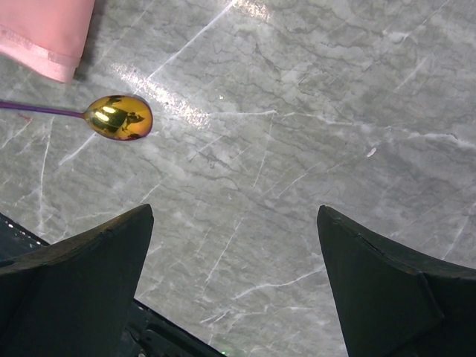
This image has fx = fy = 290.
In the approach direction, what's the distance between the fingertips and the spoon (cm)? No need to be exact. Don't use digits. -> Twelve centimetres.
fingertips to the salmon-pink napkin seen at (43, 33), forward component along the tool axis only (cm)? No need to be exact. Don't use digits. -> Fifteen centimetres.
how much left or right till im lined up with the spoon
Give it in cm. No need to be exact. Don't use digits. -> Left: ten centimetres.
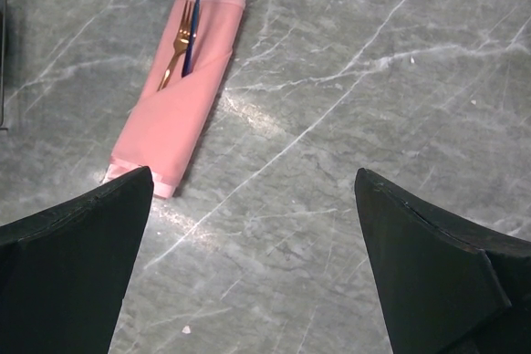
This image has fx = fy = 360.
In the approach direction, what's the distance between the fingertips and the salmon-pink napkin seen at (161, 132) (cm)? No need to be exact. Don't use digits. -> Seventeen centimetres.
fingertips to the gold fork, forward component along the tool axis only (cm)? No need to be exact. Don't use digits. -> Twenty-eight centimetres.
how much left or right till im lined up with the salmon-pink napkin
Give it in cm. No need to be exact. Don't use digits. -> Left: eleven centimetres.
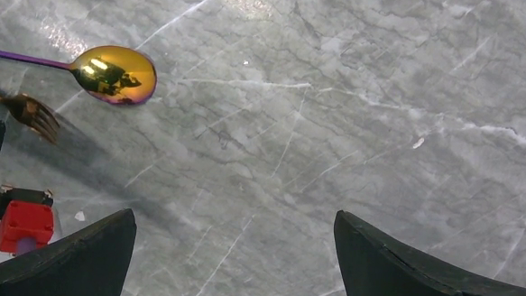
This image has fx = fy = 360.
In the approach direction, what's the distance between the fingertips and the gold fork (cm)? No need to be exact. Don't use digits. -> Thirteen centimetres.
fingertips to the spoon seen at (116, 74), forward component along the tool axis only (cm)? No need to be exact. Don't use digits. -> Thirteen centimetres.
how much left or right till im lined up with the spoon seen at (116, 74)
Give it in cm. No need to be exact. Don't use digits. -> Left: eight centimetres.
